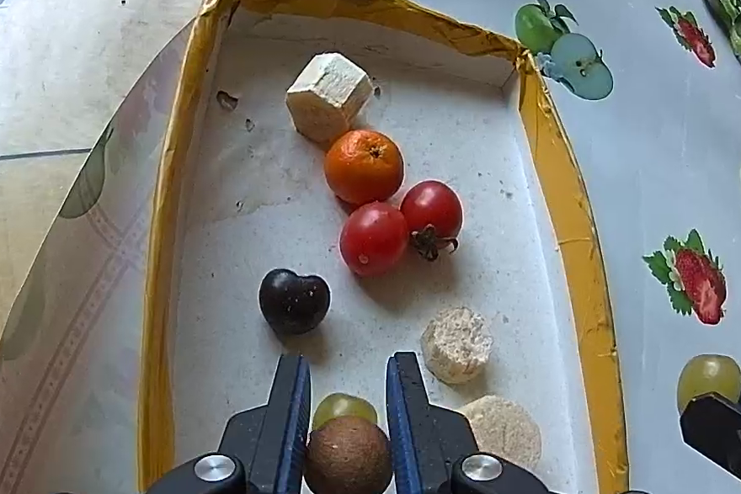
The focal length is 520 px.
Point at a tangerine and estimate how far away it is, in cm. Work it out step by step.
Position in the image: (362, 164)
Endpoints: (326, 177), (402, 156)
Span in the image = sqrt((402 - 326)^2 + (177 - 156)^2) = 79 px
Real span ≈ 3.5 cm
Depth = focal length * real span / span in the image = 520 * 3.5 / 79 = 23.0 cm
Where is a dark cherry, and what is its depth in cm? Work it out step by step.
Position in the image: (293, 301)
Endpoints: (262, 315), (326, 282)
Span in the image = sqrt((326 - 262)^2 + (315 - 282)^2) = 72 px
Real span ≈ 2.7 cm
Depth = focal length * real span / span in the image = 520 * 2.7 / 72 = 19.5 cm
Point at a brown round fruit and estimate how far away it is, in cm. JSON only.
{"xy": [348, 470], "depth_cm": 10.4}
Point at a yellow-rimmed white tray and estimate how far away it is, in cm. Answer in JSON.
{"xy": [573, 221], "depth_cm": 24.2}
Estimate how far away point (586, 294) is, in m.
0.228
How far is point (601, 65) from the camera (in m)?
0.351
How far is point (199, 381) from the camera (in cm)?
18.7
